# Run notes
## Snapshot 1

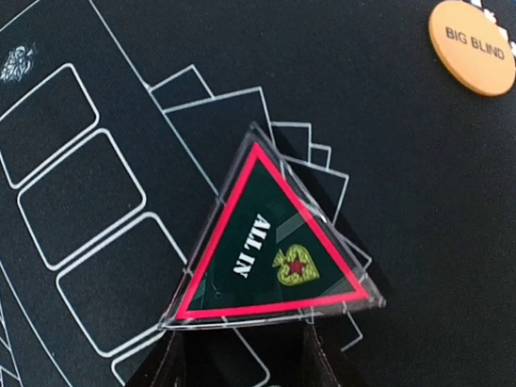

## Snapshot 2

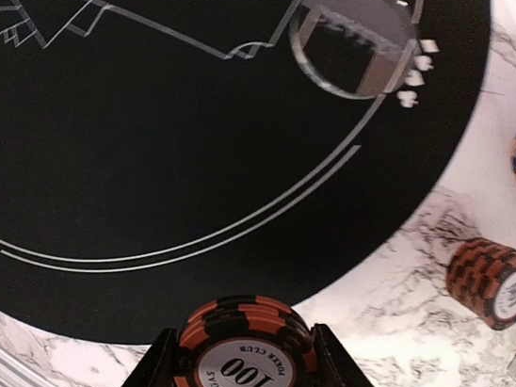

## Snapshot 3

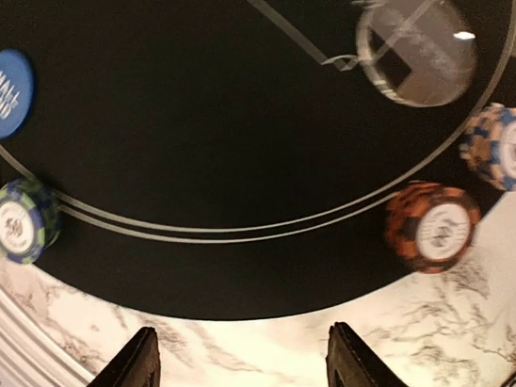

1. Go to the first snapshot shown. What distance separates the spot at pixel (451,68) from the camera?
4.4 in
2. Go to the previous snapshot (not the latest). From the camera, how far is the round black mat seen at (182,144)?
5.6 in
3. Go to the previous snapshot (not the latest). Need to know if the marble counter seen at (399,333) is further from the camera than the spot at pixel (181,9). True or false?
True
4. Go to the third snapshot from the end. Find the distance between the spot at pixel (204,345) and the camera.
3.8 in
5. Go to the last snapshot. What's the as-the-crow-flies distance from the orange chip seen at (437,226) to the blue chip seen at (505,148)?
2.0 in
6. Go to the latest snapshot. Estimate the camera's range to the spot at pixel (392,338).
6.6 in
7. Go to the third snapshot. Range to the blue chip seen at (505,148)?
4.7 in
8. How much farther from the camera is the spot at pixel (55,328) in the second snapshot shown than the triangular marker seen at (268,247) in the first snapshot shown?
2.2 in
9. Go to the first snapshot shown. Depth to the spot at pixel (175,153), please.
4.1 in
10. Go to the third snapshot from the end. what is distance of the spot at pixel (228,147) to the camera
4.1 in
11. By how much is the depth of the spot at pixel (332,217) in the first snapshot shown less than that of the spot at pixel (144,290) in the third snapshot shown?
2.1 in
